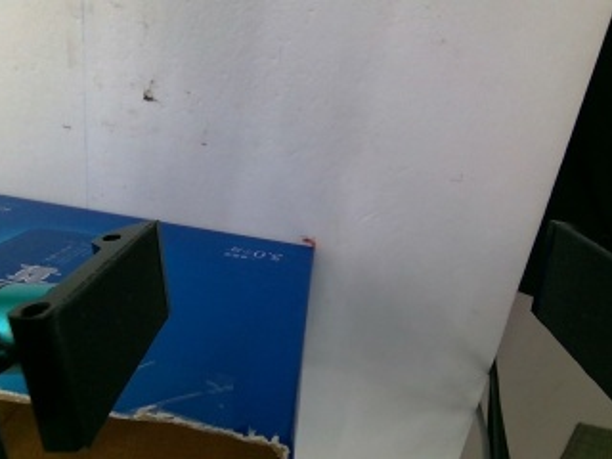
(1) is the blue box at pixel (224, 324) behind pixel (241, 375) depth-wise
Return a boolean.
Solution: True
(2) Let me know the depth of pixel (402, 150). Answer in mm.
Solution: 256mm.
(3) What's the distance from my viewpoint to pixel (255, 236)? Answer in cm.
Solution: Approximately 28cm.
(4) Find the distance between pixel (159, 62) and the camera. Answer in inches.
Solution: Looks like 10in.
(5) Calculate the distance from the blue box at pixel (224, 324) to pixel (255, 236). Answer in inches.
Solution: Estimated: 4in.
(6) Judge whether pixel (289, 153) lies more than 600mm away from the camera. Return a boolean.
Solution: False
